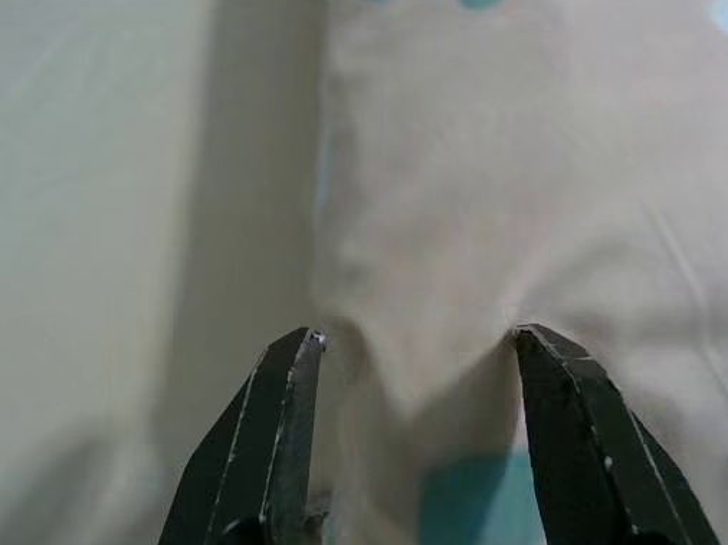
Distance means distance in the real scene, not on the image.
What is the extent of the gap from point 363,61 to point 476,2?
0.030 meters

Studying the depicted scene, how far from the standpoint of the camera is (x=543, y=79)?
0.129 meters

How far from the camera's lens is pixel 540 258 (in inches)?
4.55

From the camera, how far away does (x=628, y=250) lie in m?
0.118

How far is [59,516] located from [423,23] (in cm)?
19.3

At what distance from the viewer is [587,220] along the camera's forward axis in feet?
0.388

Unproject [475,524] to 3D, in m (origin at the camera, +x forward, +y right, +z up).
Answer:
(0.105, 0.020, -0.046)

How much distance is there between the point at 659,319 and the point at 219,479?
0.300 ft

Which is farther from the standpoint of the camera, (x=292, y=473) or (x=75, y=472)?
(x=75, y=472)

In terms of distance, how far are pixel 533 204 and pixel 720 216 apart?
0.135ft

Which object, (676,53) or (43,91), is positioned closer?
(676,53)

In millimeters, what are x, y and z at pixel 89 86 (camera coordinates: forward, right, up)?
(263, -123, 83)

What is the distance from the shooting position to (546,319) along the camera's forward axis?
0.377ft

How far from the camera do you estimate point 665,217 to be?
121 mm

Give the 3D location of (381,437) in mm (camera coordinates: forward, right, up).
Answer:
(109, 3, -31)

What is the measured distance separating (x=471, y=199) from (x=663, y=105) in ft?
0.165

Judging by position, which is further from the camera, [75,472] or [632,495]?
[75,472]

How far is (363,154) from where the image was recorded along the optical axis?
0.133 metres

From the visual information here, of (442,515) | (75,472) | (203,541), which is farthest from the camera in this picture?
(75,472)

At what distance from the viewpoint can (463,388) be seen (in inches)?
4.27

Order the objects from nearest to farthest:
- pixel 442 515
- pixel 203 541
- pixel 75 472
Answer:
pixel 203 541, pixel 442 515, pixel 75 472

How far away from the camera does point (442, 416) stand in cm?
10.7

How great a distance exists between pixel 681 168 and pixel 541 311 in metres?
0.045
